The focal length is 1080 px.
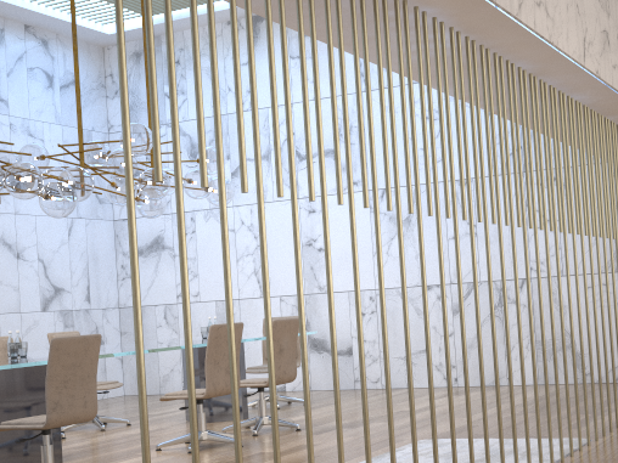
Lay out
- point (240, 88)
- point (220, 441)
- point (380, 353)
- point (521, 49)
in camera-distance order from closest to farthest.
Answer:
point (240, 88) → point (521, 49) → point (220, 441) → point (380, 353)

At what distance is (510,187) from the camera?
20.3 ft

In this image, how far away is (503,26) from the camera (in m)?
5.76

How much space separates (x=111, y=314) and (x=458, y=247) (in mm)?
10533

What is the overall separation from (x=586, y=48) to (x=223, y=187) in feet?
14.1

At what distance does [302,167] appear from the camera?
14053mm

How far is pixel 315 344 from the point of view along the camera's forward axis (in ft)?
45.5

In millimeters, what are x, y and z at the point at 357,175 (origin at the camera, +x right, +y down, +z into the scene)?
(609, -705, 13687)

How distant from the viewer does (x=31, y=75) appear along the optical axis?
14187 millimetres

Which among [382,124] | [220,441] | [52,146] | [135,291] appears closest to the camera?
[135,291]

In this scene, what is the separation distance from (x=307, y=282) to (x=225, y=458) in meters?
6.15

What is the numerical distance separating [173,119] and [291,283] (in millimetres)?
10914

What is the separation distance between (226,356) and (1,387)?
175cm

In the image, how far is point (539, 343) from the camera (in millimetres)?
12523

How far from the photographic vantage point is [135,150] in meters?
9.02

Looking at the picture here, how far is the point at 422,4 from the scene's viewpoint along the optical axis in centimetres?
524

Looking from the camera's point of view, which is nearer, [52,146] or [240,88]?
[240,88]

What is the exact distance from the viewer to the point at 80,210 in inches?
583

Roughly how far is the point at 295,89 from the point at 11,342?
21.8 feet

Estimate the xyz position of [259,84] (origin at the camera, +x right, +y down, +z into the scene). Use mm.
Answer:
(-651, -1946, 14394)

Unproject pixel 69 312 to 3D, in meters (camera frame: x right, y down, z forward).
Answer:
(-3.19, 1.09, 14.41)

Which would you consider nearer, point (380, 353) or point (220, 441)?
point (220, 441)

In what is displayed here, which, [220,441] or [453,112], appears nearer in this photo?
[220,441]
